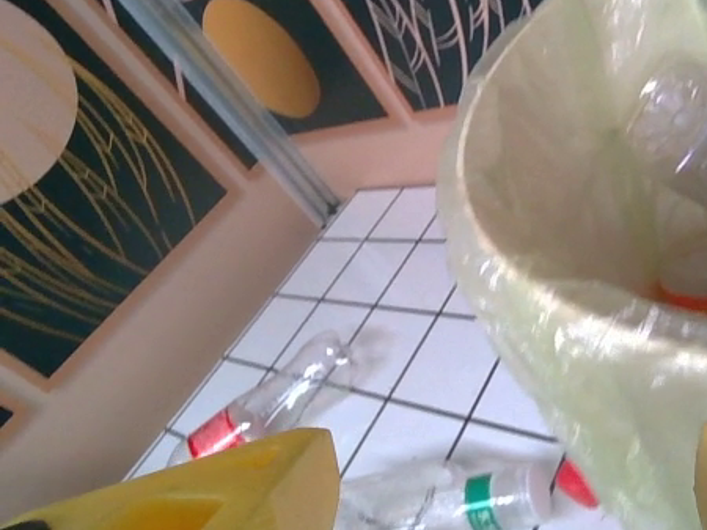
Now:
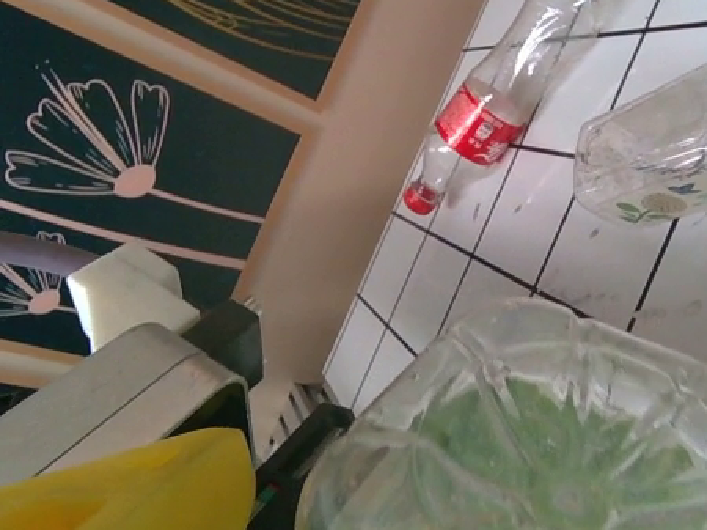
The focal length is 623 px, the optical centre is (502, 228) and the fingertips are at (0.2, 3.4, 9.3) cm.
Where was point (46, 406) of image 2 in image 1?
out of view
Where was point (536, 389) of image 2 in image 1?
out of view
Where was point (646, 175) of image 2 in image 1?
out of view
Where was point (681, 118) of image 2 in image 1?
[404, 499]
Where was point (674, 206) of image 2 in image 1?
out of view
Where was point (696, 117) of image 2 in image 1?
[415, 500]
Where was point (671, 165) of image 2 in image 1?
out of view
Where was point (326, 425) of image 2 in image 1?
out of view
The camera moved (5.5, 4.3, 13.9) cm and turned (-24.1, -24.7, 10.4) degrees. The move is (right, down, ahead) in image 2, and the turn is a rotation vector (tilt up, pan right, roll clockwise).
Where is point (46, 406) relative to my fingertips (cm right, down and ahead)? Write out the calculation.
Match in image 1: out of view, so can't triangulate
Depth by eye ≈ 10.2 cm
Right of the camera ≈ -7.6 cm
Down from the camera ≈ 3.0 cm
Offset = (right, down, depth) − fingertips = (-7.6, 3.0, 10.2) − (0.2, 3.4, 9.3) = (-7.8, -0.4, 0.9) cm
Between the fingers? no
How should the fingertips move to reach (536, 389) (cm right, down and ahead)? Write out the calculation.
Match in image 1: out of view, so can't triangulate
Depth by eye ≈ 10.5 cm
Right of the camera = (x − centre x) × depth / focal length = (536 − 502) × 10.5 / 623 = 0.6 cm
Down from the camera = (y − centre y) × depth / focal length = (389 − 228) × 10.5 / 623 = 2.7 cm
Offset = (right, down, depth) − fingertips = (0.6, 2.7, 10.5) − (0.2, 3.4, 9.3) = (0.4, -0.7, 1.2) cm
Between the fingers? maybe
